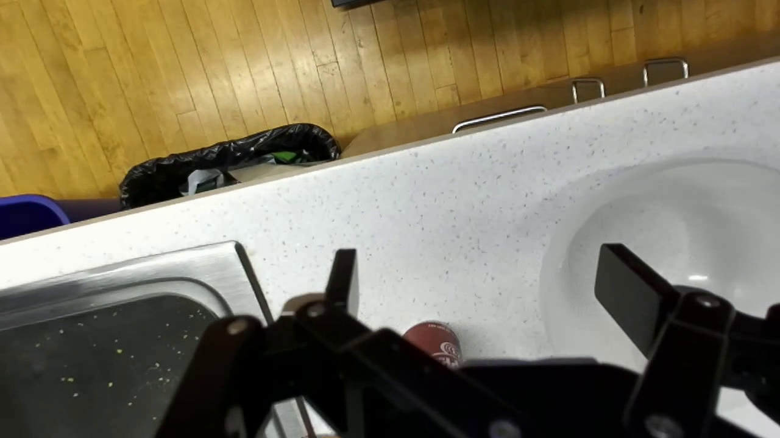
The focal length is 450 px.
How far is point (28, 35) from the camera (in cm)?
113.9
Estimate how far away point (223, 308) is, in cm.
40.8
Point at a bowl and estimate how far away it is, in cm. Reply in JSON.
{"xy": [646, 201], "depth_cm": 37.3}
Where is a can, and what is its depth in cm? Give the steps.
Pixel: (434, 342)
Opposite edges: (415, 324), (462, 355)
Size in the image = √((462 - 415)² + (355 - 324)²) = 56 px
Real size ≈ 4.9 cm
Depth = focal length × real size / size in the image = 450 × 4.9 / 56 = 39.4 cm
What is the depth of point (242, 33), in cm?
113.7
